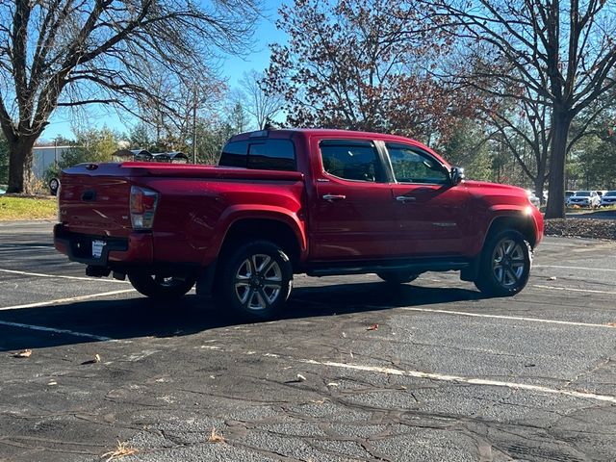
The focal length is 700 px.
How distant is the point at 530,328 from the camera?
7051 millimetres

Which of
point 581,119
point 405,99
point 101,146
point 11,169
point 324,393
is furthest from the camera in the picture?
point 101,146

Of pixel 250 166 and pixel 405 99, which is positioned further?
pixel 405 99

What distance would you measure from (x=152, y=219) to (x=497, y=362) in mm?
3287

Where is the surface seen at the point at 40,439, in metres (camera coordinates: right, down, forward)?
(-1.53, 1.19, 3.98)

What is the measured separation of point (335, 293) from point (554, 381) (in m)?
4.38

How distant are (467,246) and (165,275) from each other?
3862 mm

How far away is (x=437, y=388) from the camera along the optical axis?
5.01 metres

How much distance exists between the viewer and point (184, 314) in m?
7.64

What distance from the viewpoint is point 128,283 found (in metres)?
9.80

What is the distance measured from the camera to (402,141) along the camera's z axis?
8523 mm

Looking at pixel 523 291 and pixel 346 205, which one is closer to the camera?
pixel 346 205

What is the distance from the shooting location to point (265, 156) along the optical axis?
815 centimetres

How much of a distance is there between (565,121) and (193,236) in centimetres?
2136

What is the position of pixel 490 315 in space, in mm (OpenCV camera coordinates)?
(2035, 940, 7758)

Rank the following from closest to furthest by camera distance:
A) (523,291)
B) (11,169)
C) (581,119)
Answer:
(523,291)
(11,169)
(581,119)

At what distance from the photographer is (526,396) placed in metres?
4.86

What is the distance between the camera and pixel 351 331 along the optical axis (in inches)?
269

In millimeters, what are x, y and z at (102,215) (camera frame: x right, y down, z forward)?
(-2006, -155, 6785)

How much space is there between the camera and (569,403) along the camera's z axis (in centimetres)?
470

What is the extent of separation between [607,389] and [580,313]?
3.07 m

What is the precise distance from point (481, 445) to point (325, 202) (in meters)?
3.97

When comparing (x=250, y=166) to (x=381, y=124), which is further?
(x=381, y=124)
